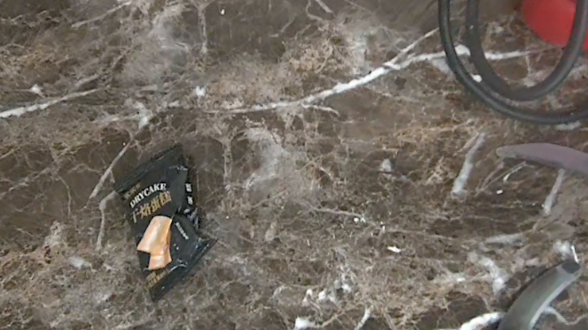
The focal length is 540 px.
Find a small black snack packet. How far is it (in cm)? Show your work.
Location: (154, 191)
Opposite edges: (146, 161), (184, 279)
Apparent size = sqrt((184 - 146)^2 + (279 - 161)^2) = 124 px
Actual size ≈ 7.6 cm
Depth = focal length * actual size / apparent size = 540 * 7.6 / 124 = 33.1 cm
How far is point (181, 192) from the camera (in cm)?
33.7
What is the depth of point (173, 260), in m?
0.321
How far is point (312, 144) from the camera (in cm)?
35.6
